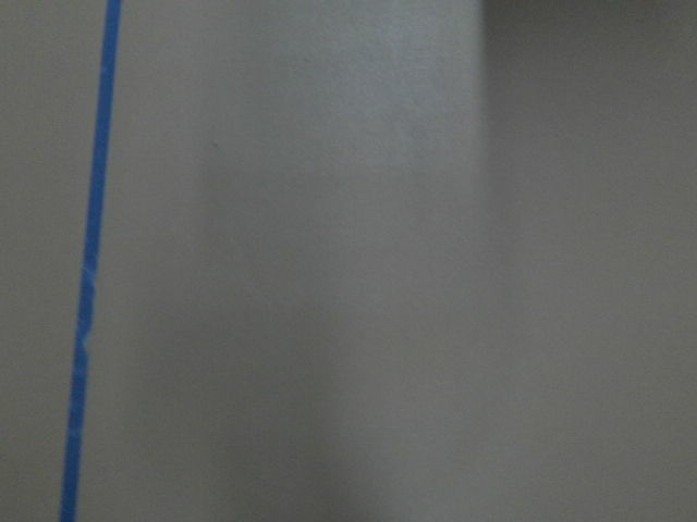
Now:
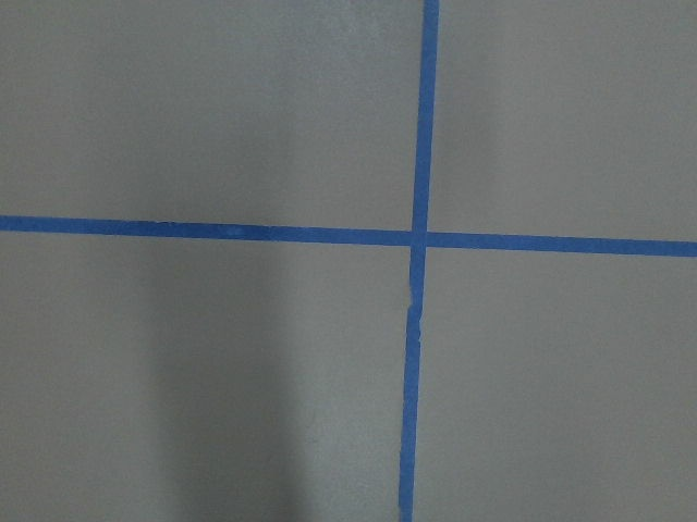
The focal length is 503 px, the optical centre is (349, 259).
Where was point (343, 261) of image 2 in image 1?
out of view
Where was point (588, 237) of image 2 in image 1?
out of view
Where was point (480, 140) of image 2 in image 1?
out of view
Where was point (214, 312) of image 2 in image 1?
out of view
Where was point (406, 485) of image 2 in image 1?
out of view
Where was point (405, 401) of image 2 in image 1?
out of view
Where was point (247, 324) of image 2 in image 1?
out of view
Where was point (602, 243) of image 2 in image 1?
out of view
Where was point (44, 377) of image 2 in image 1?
out of view
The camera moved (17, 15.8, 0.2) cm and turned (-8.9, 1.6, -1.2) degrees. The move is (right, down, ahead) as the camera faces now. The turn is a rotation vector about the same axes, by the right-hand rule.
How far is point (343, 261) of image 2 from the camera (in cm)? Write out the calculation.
Same point in image 1: out of view, so can't triangulate
Depth by eye ~ 33.3 cm
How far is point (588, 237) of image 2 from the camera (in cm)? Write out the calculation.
Same point in image 1: out of view, so can't triangulate
Depth by eye ~ 33.5 cm
